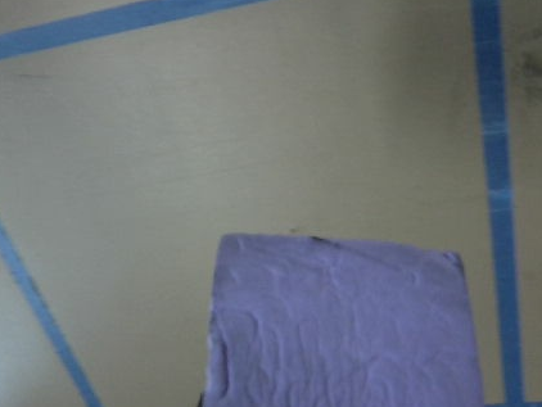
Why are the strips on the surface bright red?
They aren't red; the strips on the surface are blue.
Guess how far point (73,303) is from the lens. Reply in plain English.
In this image, the depth of point (73,303) is roughly 32.9 cm.
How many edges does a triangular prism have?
A triangular prism has nine edges.
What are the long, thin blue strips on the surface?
Probably strips of blue tape
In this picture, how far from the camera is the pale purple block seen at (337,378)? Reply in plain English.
In camera coordinates, the pale purple block seen at (337,378) has a depth of 12.0 cm.
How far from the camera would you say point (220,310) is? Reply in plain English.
Point (220,310) lies at roughly 13.1 cm from the camera.
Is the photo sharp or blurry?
Somewhat blurry
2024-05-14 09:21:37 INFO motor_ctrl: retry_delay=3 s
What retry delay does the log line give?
The log line gives a retry delay of 3 s.
